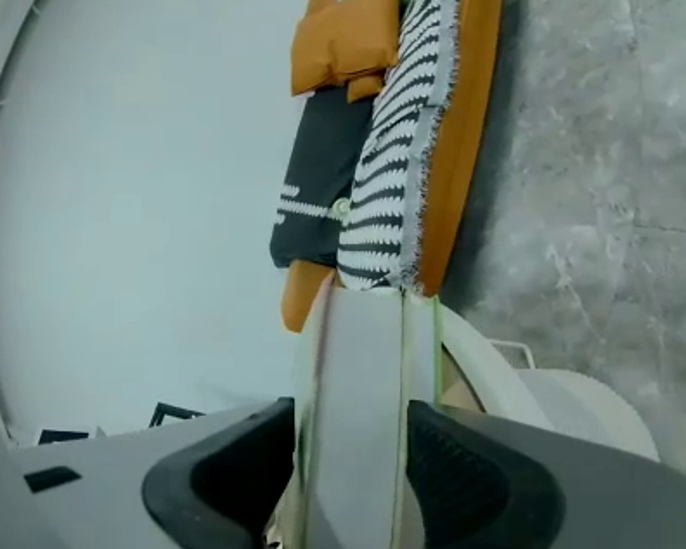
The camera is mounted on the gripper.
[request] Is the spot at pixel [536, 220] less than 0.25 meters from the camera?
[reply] No
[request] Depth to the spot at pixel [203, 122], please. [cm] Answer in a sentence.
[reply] In camera coordinates, the spot at pixel [203, 122] has a depth of 102.7 centimeters.
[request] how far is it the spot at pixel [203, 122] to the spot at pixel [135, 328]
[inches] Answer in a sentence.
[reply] The distance from the spot at pixel [203, 122] to the spot at pixel [135, 328] is 43.3 inches.
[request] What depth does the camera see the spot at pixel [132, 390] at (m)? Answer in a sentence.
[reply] The camera is separated from the spot at pixel [132, 390] by 1.238 meters.
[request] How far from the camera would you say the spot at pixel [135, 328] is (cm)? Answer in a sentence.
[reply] Measured from the camera, the spot at pixel [135, 328] is 117.3 centimeters away.
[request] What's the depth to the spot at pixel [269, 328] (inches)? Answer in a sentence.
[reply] The camera sees the spot at pixel [269, 328] at a depth of 50.5 inches.
